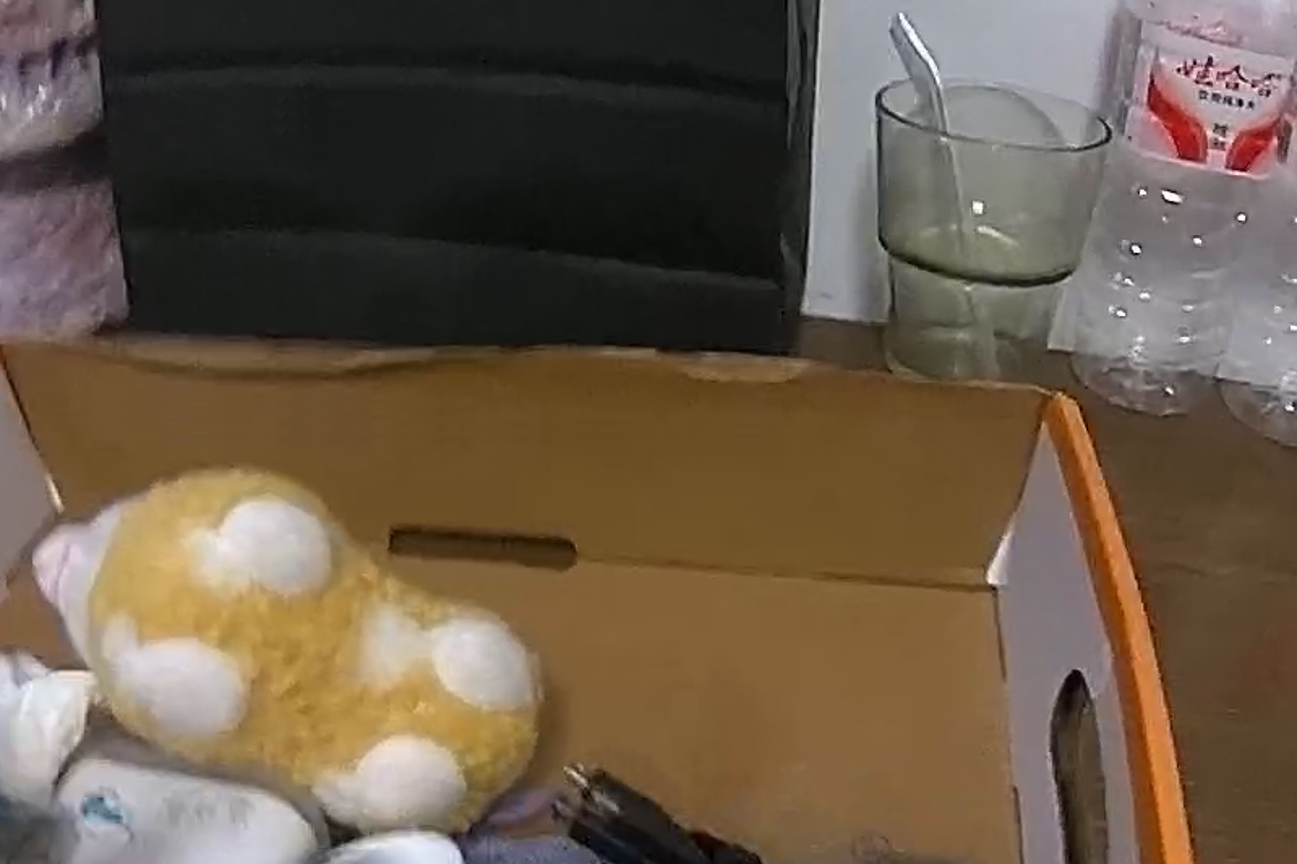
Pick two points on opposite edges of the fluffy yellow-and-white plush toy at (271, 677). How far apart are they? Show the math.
Real size ≈ 5.6 cm
Edge pixels: (210, 769), (360, 544)
Size in pixels = √((360 − 210)² + (769 − 544)²) = 270 px
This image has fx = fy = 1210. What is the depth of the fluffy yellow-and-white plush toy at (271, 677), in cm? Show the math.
Distance from the camera = focal length × real size ÷ size in pixels = 1210 × 5.6 ÷ 270 = 25.1 cm
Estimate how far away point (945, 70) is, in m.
0.43
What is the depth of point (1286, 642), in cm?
33.6
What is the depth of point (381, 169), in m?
0.39
